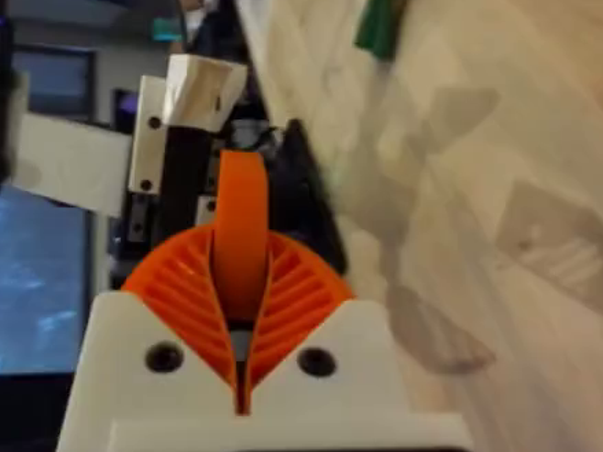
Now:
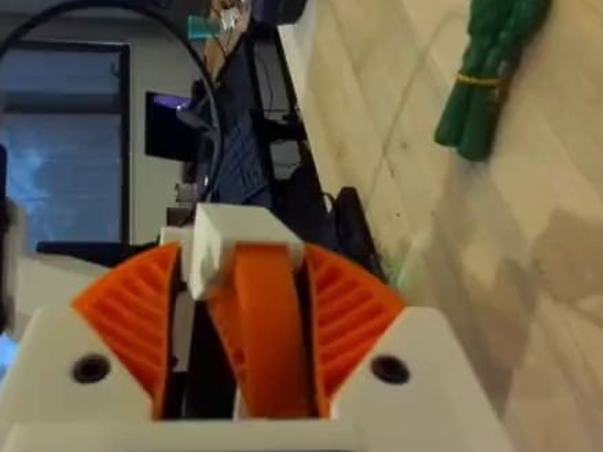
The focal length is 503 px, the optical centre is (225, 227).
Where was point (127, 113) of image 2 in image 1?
[92, 112]
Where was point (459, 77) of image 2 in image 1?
out of view
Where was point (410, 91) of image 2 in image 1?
[341, 26]
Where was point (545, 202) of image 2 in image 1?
[430, 76]
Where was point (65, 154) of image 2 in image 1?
hidden
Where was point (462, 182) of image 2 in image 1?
[377, 83]
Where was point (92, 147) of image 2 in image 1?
hidden
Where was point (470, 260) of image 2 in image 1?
[383, 142]
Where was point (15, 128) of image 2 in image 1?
out of view
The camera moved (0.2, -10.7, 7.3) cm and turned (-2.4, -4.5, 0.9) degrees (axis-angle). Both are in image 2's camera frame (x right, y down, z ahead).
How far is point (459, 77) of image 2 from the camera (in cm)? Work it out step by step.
Same point in image 1: out of view, so can't triangulate
Depth by eye: about 28.5 cm
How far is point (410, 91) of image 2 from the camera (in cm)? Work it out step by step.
Same point in image 1: (341, 26)
Lens distortion: small
Corrected for the turn = (341, 26) rotated by (2.4, 4.5, -0.9) degrees = (383, -6)
Disparity in y = -6 - 91 = -97 px
Pixels from centre = -6 - 227 = -233 px
Depth = (focal length * move down - pixels from centre * move ahead) / disparity = (503 * (-10.7) - (-233) * 7.3) / (-97) = (-5382.1 - (-1700.9)) / (-97) = -3681.2 / (-97) = 38.0 cm
